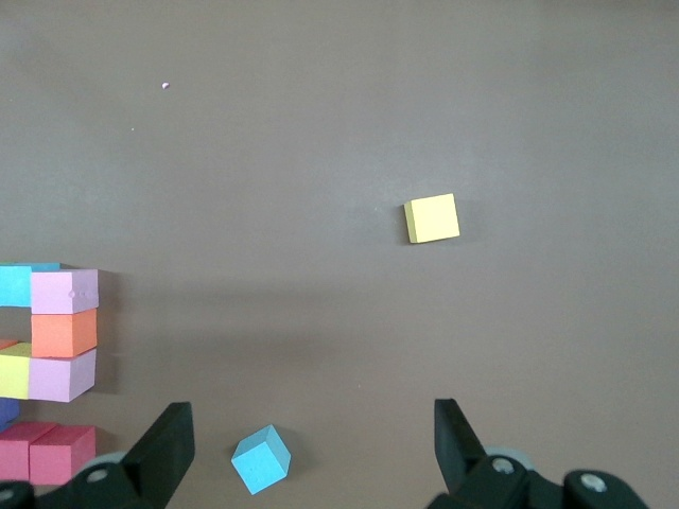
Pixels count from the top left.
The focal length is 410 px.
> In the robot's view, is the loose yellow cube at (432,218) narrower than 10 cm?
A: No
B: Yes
B
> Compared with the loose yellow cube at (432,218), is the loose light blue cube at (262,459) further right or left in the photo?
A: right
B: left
B
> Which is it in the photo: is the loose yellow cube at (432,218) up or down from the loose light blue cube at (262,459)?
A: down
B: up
B
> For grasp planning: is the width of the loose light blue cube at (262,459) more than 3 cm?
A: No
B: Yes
B
